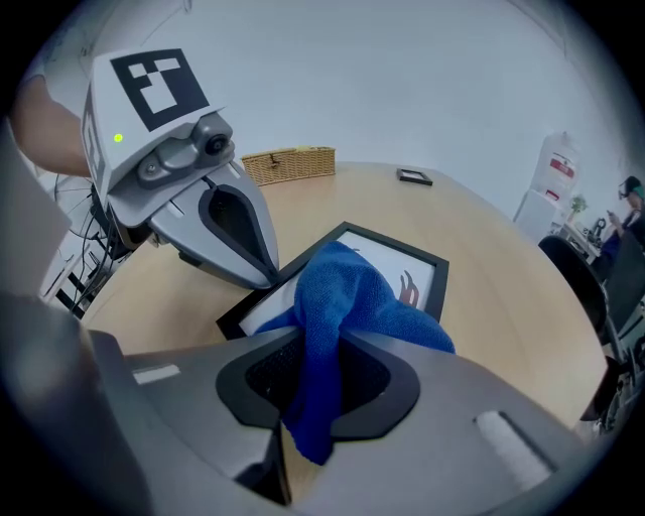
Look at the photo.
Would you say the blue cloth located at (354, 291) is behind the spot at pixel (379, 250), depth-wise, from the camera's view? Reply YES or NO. NO
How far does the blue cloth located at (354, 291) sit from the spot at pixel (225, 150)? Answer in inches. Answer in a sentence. Between the spot at pixel (225, 150) and the blue cloth located at (354, 291), the distance is 6in.
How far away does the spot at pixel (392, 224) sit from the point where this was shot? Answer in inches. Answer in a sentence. The range from the camera to the spot at pixel (392, 224) is 9in.
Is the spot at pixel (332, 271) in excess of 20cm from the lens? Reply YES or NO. NO
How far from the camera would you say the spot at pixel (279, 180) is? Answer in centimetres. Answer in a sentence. The spot at pixel (279, 180) is at a depth of 46cm.
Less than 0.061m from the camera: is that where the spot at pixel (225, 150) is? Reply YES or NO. NO
